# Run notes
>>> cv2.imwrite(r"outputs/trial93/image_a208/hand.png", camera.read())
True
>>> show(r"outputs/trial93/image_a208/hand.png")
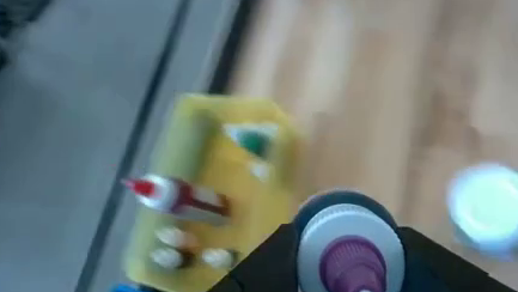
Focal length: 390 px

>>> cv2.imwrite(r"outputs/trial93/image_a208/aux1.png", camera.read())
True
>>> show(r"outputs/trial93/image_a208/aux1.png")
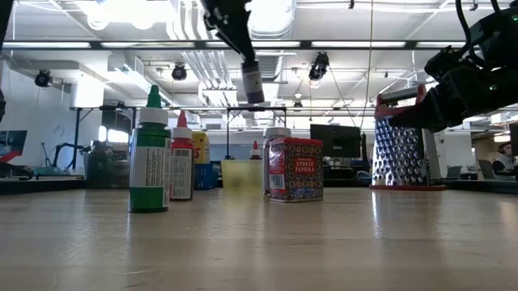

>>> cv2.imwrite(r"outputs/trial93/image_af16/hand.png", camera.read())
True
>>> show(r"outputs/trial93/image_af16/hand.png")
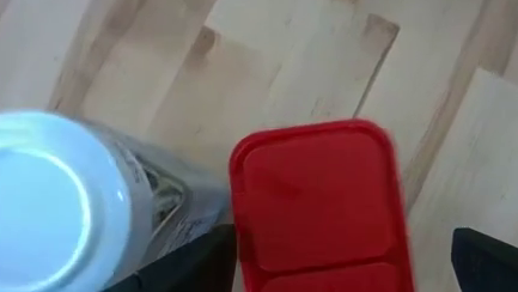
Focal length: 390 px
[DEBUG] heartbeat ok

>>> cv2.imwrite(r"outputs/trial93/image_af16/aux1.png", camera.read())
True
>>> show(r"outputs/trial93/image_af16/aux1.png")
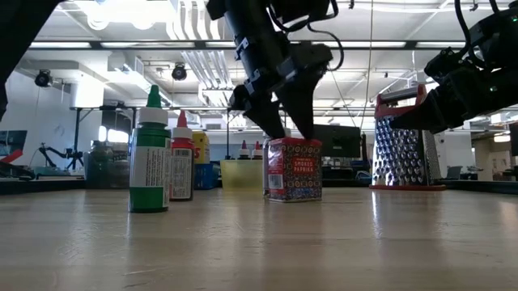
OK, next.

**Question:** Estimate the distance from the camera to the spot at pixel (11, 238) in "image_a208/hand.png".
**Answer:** Approx. 2.01 m

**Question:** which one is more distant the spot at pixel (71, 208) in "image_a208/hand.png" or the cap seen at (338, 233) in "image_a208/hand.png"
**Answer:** The spot at pixel (71, 208) in "image_a208/hand.png"

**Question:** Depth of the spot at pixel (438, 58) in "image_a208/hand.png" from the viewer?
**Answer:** Approx. 0.36 m

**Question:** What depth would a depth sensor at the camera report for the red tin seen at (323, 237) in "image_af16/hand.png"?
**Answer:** Approx. 0.10 m

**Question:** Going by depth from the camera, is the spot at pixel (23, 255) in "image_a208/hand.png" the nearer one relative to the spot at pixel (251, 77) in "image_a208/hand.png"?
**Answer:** No

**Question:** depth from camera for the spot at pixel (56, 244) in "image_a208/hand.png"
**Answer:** Approx. 1.84 m

